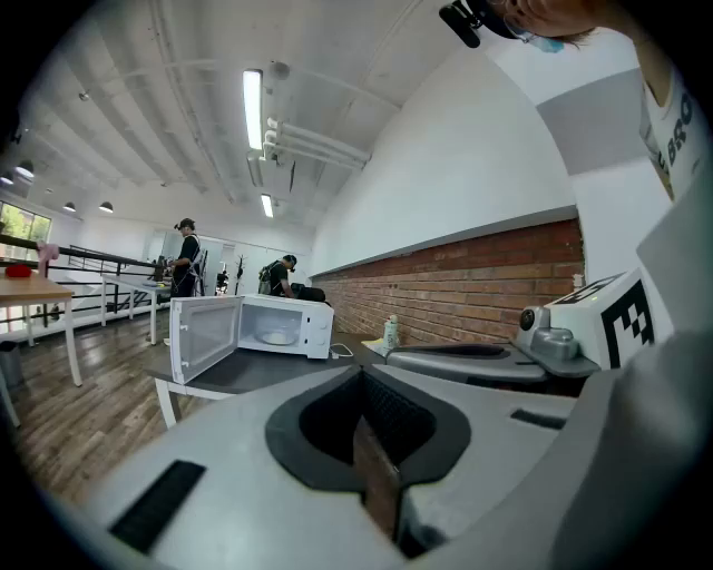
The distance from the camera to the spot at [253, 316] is 78.3 cm.
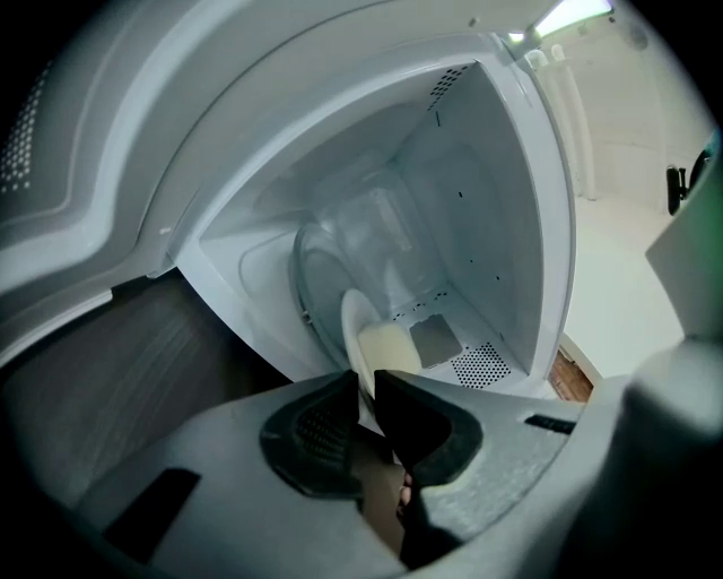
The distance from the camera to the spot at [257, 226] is 12.6 cm.
